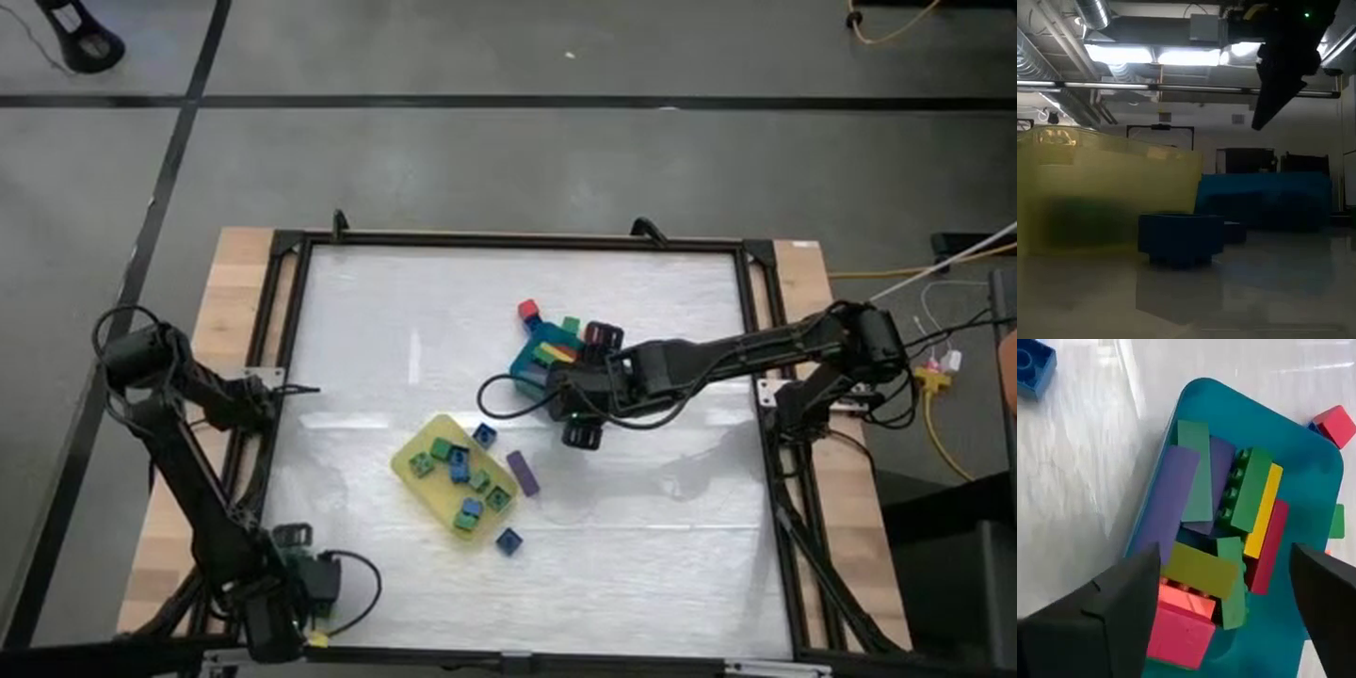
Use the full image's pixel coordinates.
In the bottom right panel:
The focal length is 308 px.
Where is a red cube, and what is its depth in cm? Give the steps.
Location: (1332, 425)
Edge pixels: (1325, 411), (1349, 441)
Span in the image = √((1349 − 1325)² + (441 − 411)²) = 38 px
Physical span ≈ 3.4 cm
Depth = focal length × physical span / span in the image = 308 × 3.4 / 38 = 27.6 cm
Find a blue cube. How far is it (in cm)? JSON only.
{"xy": [1019, 362], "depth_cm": 19.3}
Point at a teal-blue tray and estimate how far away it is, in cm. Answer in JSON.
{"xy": [1320, 489], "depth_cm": 22.5}
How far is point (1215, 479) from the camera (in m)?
0.23
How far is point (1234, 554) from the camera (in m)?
0.22
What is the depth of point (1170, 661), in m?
0.19
